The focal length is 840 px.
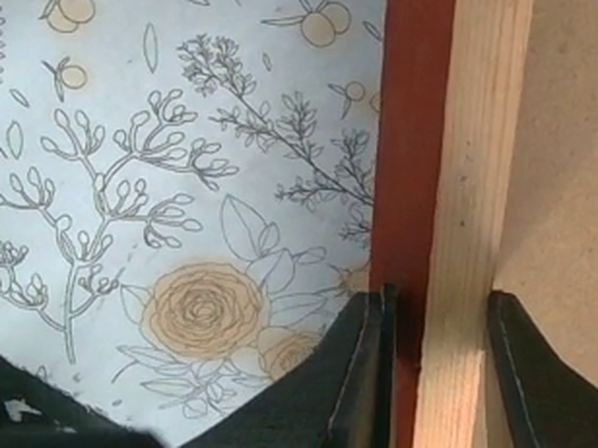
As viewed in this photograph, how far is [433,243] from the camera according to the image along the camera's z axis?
12.8cm

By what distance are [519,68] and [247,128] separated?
148mm

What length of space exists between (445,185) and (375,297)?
2.4cm

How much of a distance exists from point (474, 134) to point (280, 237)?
16.2cm

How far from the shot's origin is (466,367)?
0.14 meters

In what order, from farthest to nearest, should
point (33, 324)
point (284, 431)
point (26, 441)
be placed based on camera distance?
point (33, 324) → point (284, 431) → point (26, 441)

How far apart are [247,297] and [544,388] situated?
203mm

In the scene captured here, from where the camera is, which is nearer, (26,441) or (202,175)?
(26,441)

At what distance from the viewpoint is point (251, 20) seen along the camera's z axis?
0.24m

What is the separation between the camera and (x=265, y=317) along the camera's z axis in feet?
0.97

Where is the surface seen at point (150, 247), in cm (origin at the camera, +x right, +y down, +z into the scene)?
(-4.5, 0.7, 27.7)

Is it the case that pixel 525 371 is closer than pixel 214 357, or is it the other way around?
pixel 525 371

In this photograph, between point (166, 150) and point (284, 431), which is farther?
point (166, 150)

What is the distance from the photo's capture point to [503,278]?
0.16 meters

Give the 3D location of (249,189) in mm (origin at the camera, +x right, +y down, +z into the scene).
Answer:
(-14, -11, 269)

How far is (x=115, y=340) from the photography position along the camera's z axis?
293 mm

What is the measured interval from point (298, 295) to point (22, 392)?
0.316 feet

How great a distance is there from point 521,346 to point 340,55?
0.519 ft

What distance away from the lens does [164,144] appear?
0.26 meters

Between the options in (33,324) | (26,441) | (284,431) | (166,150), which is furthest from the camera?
(33,324)

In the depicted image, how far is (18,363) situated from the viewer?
29.4 cm

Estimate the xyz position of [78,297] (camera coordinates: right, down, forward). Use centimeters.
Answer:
(-6.8, 2.3, 28.3)

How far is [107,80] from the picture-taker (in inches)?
9.77
